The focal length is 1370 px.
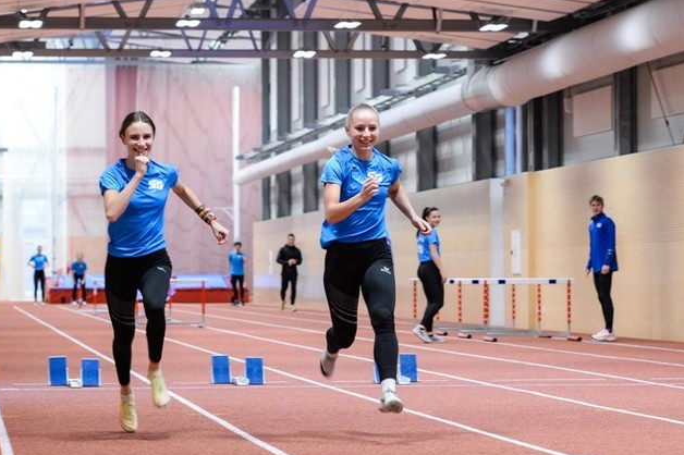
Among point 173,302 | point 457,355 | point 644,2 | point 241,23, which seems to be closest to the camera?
point 457,355

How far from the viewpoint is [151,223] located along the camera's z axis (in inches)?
328

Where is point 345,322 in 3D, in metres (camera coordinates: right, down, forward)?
(0.02, 0.59, 8.54)

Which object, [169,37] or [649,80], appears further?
[169,37]

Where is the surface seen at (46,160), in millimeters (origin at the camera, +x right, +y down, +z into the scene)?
(-11068, -2507, 51299)

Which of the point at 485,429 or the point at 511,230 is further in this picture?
the point at 511,230

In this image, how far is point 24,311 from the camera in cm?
3451

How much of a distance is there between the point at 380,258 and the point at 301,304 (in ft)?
106

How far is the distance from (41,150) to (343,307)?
4447 centimetres

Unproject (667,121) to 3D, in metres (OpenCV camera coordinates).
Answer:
(4.98, -1.63, 21.04)

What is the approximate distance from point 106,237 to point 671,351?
37.3 metres

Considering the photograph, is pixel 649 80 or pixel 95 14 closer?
pixel 649 80

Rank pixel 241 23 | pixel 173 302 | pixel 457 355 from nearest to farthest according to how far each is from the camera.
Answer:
pixel 457 355, pixel 241 23, pixel 173 302

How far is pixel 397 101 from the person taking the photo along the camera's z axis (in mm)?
32711

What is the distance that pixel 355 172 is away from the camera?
27.4 ft

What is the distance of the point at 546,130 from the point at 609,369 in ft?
39.3

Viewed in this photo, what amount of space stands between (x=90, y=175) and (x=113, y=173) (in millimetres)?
43810

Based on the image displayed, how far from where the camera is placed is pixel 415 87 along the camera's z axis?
101 feet

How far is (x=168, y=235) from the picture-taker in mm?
52512

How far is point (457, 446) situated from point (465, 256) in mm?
20322

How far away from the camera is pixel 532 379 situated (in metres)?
12.7

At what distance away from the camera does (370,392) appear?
11233mm

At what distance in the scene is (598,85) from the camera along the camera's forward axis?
23.5m
